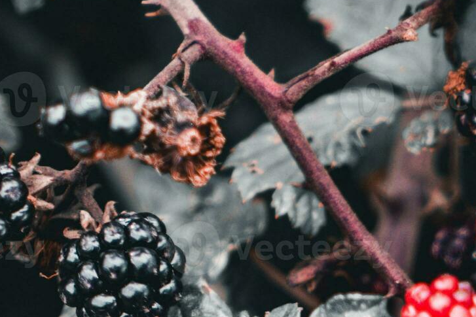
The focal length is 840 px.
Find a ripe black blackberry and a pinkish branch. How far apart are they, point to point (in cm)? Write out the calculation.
Ripe black blackberry: pixel (122, 274), depth ≈ 11.9 cm
Pinkish branch: pixel (360, 51), depth ≈ 12.5 cm
Difference in the image plane ≈ 4.8 cm
Depth difference = 12.5 - 11.9 = 0.6 cm
Total distance = sqrt(difference in the image plane^2 + depth difference^2) = sqrt(4.8^2 + 0.6^2) = 4.8 cm
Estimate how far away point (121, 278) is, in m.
0.119
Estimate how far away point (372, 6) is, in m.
0.168
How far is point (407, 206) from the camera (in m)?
0.171
